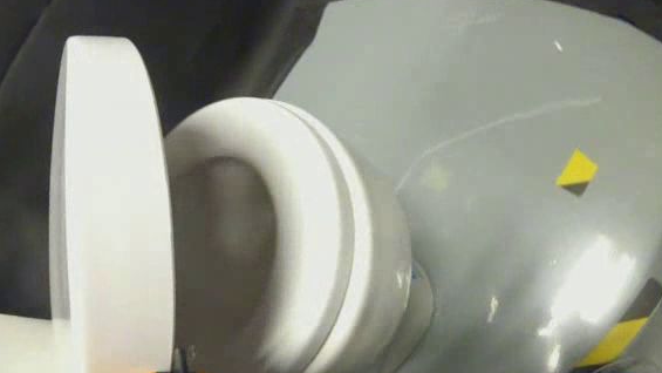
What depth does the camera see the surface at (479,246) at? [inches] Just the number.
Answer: 20.3
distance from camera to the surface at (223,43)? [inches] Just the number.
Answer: 34.5
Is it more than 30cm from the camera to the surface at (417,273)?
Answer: Yes
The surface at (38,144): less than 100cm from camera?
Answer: Yes
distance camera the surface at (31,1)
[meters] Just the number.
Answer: 0.508
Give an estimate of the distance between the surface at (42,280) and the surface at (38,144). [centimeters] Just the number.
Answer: 47.5
